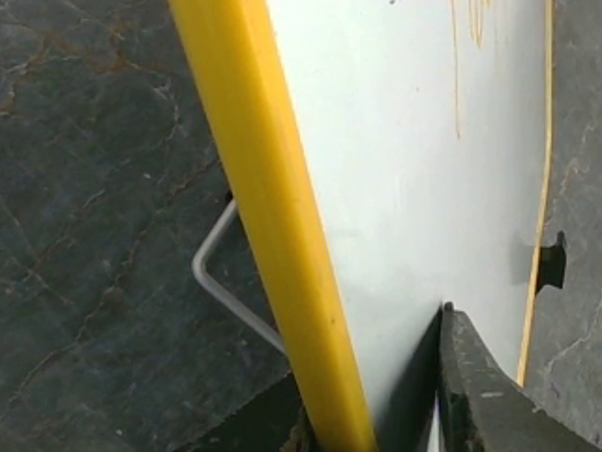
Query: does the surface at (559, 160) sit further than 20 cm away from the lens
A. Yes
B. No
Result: A.
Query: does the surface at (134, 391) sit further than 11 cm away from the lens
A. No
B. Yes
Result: B.
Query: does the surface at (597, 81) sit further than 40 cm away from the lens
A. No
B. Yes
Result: B.
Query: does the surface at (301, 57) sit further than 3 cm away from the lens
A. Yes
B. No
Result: A.
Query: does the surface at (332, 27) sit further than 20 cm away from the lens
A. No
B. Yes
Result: A.
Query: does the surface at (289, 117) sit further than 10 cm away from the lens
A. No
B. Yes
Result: A.
